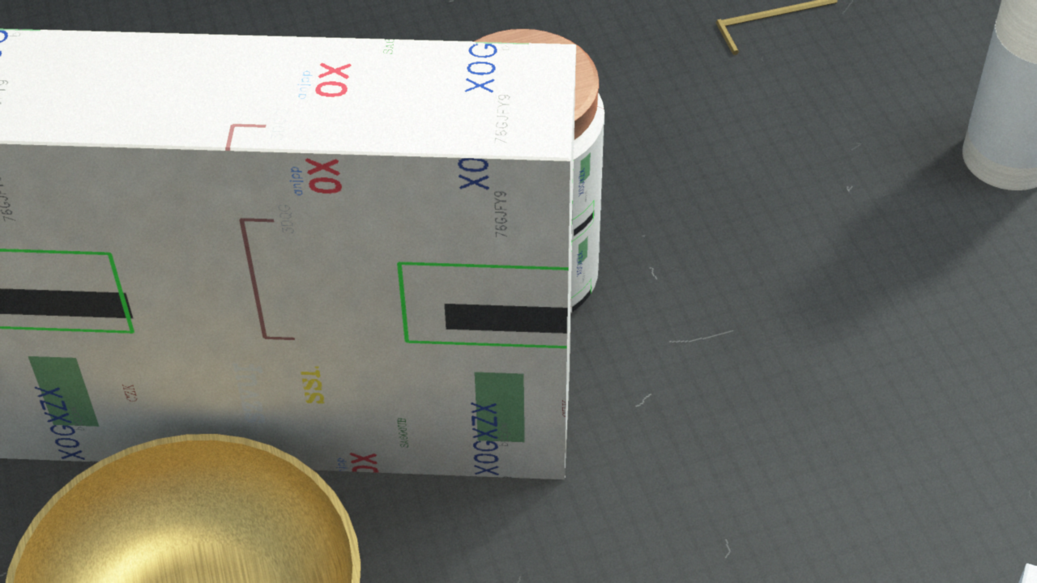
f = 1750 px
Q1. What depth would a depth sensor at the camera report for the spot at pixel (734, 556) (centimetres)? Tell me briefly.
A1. Its depth is about 70.0 cm.

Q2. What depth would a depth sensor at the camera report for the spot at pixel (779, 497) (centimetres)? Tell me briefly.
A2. Its depth is about 71.7 cm.

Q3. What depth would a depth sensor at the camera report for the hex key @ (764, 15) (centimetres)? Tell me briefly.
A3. Its depth is about 90.2 cm.

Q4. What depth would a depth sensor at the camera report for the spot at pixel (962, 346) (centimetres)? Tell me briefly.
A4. Its depth is about 76.6 cm.

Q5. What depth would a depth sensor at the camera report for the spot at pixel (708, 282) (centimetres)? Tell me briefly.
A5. Its depth is about 79.1 cm.

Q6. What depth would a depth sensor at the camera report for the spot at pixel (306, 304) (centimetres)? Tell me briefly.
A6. Its depth is about 64.2 cm.

